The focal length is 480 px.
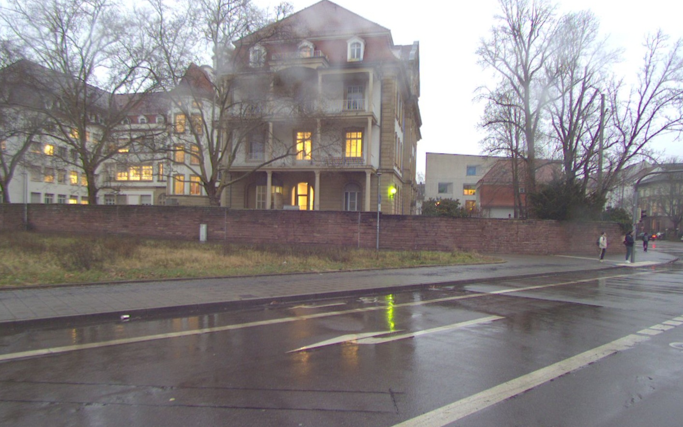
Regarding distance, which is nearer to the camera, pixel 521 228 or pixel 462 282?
pixel 462 282

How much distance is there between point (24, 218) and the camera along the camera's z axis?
3785 cm

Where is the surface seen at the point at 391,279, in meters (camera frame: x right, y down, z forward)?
(1.47, 1.87, 14.24)

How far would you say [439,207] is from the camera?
3118 centimetres

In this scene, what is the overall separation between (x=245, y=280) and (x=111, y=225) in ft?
89.7

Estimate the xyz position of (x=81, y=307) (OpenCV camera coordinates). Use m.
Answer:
(-4.46, 1.55, 7.93)

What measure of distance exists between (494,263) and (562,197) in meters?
15.2

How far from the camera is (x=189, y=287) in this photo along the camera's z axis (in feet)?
34.5

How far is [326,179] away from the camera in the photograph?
44306mm

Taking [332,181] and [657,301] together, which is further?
[332,181]

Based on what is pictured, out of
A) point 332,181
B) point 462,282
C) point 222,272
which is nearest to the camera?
point 222,272

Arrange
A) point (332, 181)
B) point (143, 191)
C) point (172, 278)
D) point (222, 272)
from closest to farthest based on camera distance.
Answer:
point (172, 278) < point (222, 272) < point (332, 181) < point (143, 191)

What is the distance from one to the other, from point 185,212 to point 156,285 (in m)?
23.7

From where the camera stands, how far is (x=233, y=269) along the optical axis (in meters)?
13.3

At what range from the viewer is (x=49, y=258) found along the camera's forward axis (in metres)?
12.4

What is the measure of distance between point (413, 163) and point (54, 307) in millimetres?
55709

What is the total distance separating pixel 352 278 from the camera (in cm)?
1372

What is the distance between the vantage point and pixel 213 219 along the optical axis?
1287 inches

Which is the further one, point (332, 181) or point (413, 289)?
point (332, 181)

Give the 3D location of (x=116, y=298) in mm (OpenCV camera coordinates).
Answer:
(-4303, 1556, 8872)

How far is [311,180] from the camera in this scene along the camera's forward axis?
4456 cm

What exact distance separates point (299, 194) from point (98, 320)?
3764 cm

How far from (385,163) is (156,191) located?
145 feet
